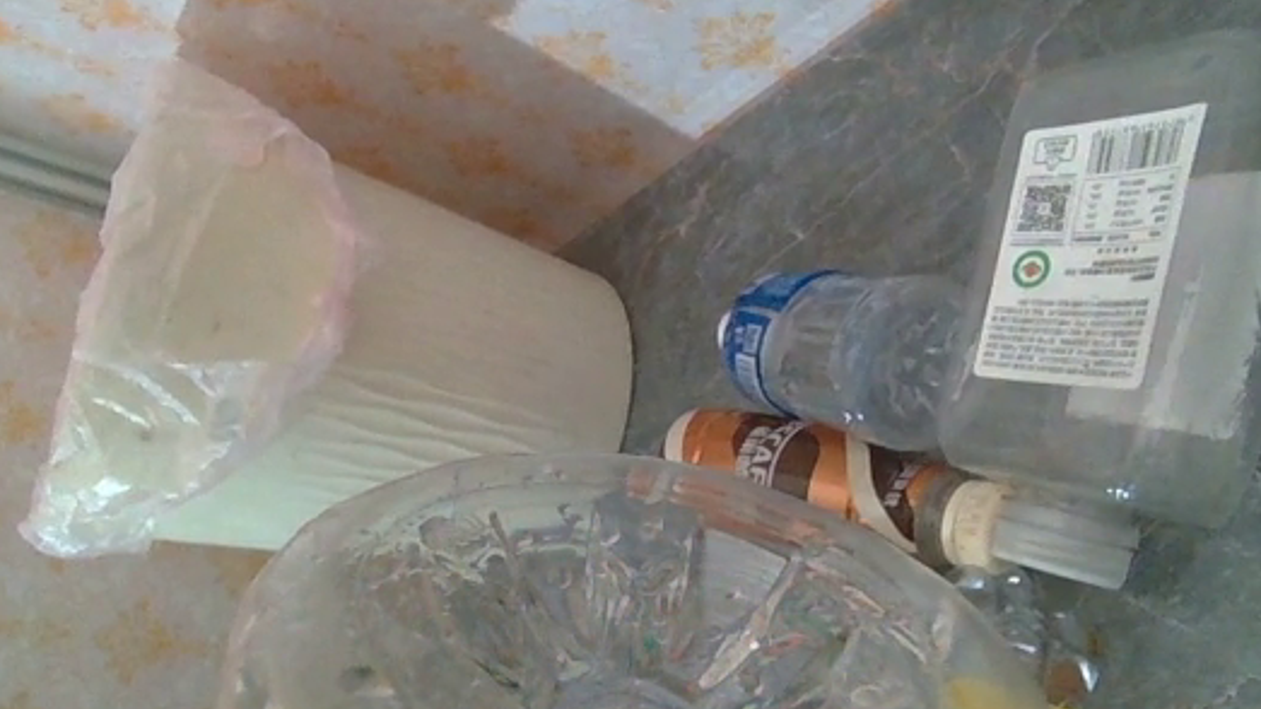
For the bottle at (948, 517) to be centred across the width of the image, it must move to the left.
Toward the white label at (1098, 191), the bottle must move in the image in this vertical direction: up.
